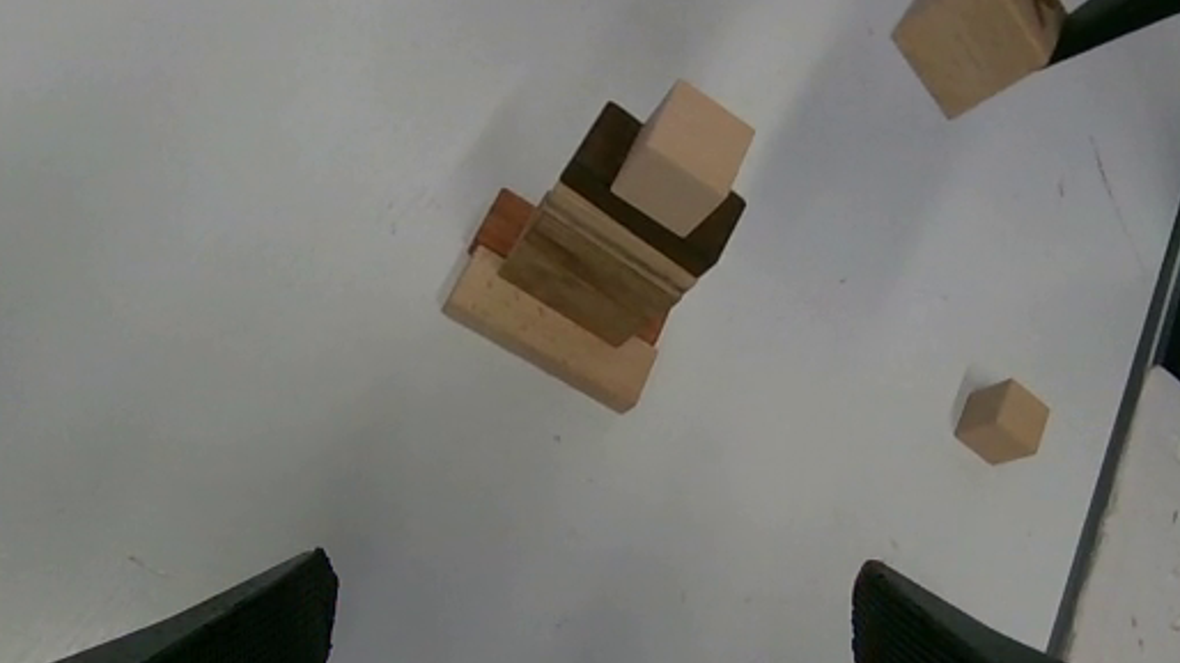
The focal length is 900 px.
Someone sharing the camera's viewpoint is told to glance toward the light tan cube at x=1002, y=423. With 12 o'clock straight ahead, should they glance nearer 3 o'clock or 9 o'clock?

3 o'clock

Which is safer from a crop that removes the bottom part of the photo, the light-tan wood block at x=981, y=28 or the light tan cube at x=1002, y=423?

the light-tan wood block

